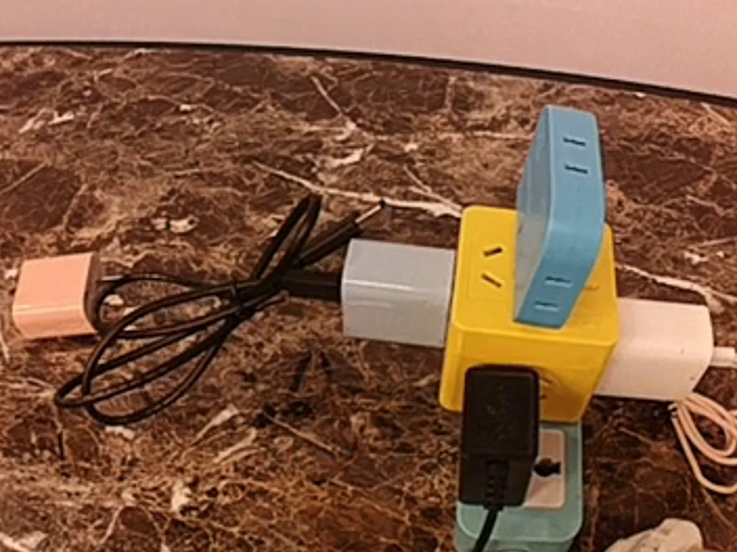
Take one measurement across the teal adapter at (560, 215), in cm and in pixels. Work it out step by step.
Physical size ≈ 7.0 cm
Edge pixels: (554, 327), (566, 110)
Size in pixels = sqrt((566 - 554)^2 + (327 - 110)^2) = 217 px
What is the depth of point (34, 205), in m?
0.421
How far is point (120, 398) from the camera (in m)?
0.332
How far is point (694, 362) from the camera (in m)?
0.253
